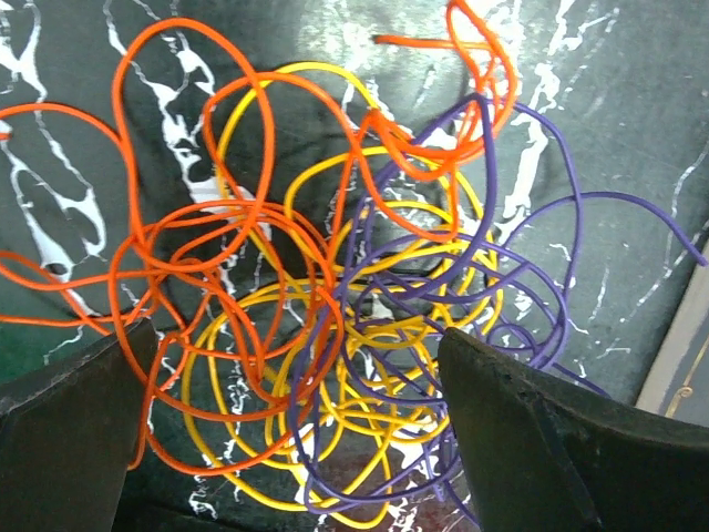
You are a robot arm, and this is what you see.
Query: Checking: how far is pixel (51, 282) from my camera right now?
Result: 0.15 m
Query: At what distance from the camera does pixel (8, 403) appear?
Result: 0.07 m
Query: Please tell me the depth of pixel (577, 417) as seen from the camera.
Result: 0.08 m
Query: Guess how far pixel (13, 31) is from the lens.
Result: 0.12 m
Query: Is pixel (226, 92) more distant from the camera than 0.09 m? Reply YES or NO.
Result: YES
Query: How far would I have to move to get from pixel (8, 403) to pixel (538, 170) in a straight line?
Result: 0.16 m
Query: Please tell me the depth of pixel (259, 408) as seen from the camera.
Result: 0.20 m
